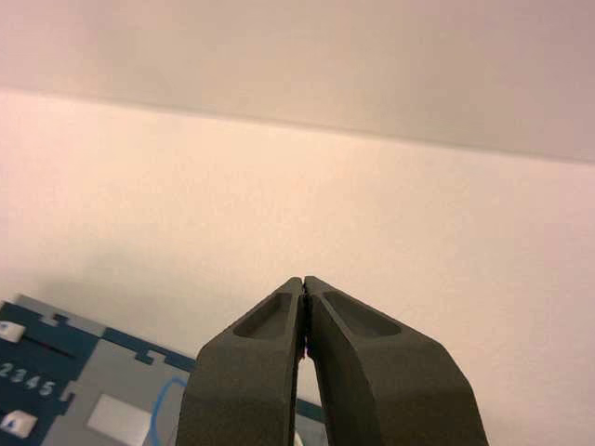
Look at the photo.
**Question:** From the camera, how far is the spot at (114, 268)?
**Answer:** Depth: 44.3 cm.

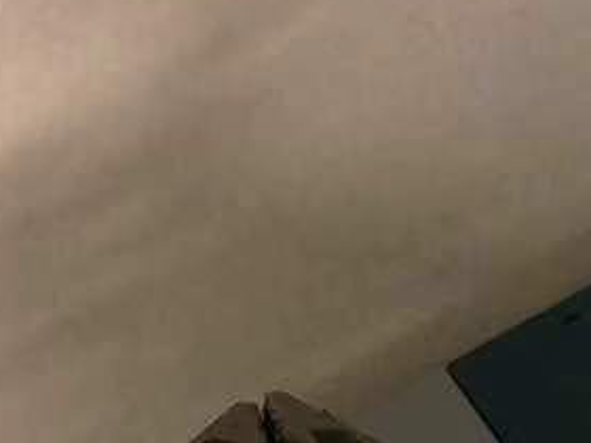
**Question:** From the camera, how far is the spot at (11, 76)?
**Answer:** Depth: 17.0 cm.

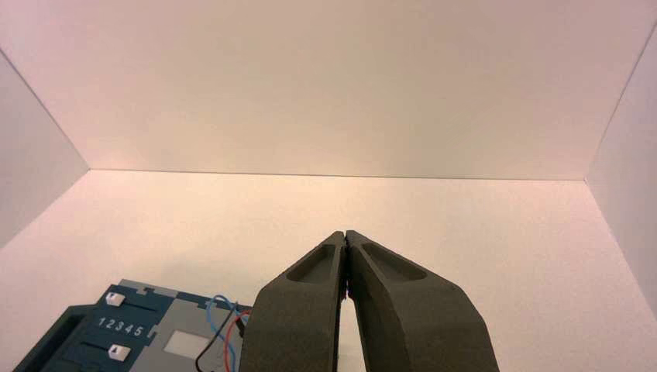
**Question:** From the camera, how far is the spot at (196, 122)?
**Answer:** Depth: 66.8 cm.

